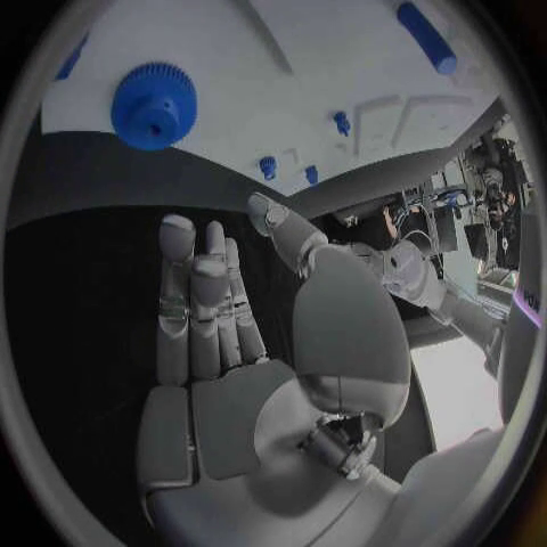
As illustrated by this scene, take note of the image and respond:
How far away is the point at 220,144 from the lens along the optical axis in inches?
5.41

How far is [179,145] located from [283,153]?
128 mm

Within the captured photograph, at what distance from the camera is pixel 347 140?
16.9 cm

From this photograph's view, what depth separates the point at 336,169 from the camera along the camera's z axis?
25.7 cm

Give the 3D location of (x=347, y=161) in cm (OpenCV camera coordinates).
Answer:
(13.9, -16.0, 22.7)

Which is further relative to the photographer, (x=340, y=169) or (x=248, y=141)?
(x=340, y=169)

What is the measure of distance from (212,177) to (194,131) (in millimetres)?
92

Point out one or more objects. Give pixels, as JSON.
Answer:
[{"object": "blue gear", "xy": [154, 105]}]

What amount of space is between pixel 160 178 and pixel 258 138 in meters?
0.129

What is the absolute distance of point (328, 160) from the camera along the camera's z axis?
8.69 inches

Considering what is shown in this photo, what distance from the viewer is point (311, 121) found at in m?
0.132

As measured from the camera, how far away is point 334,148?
18.8cm

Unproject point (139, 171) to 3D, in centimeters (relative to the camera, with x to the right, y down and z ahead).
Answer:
(-14.6, -9.2, 12.4)

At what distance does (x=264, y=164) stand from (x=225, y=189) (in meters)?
0.100

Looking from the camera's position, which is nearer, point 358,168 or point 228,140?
point 228,140

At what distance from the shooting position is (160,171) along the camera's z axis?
143mm

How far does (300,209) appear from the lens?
0.552m

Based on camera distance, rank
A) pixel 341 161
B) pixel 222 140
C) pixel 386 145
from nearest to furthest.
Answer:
1. pixel 222 140
2. pixel 386 145
3. pixel 341 161
